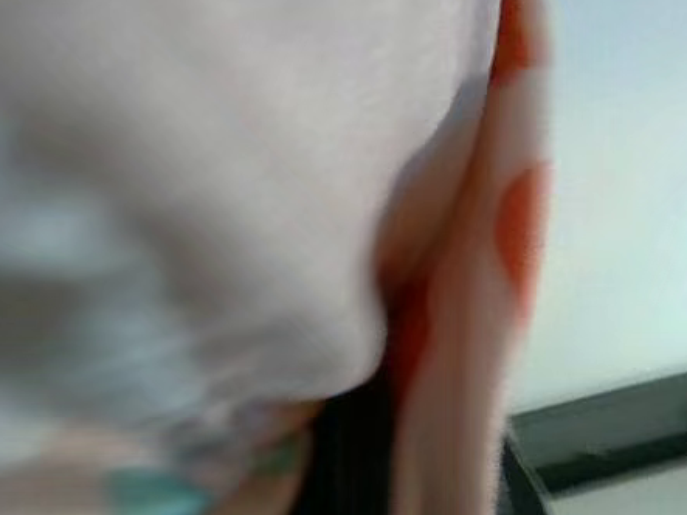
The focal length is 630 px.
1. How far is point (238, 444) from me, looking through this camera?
Around 0.07 metres.
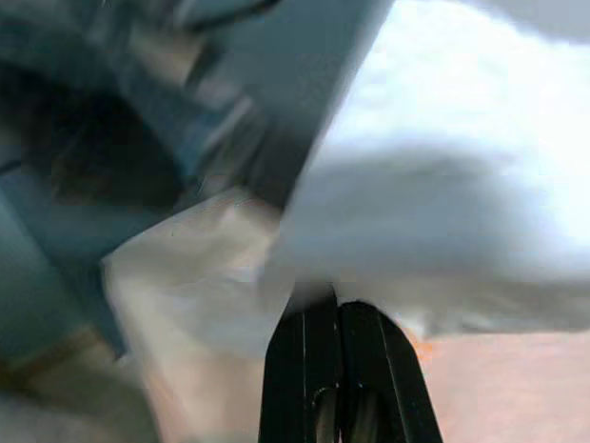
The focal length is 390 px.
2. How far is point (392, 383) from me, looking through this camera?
Around 0.07 metres.
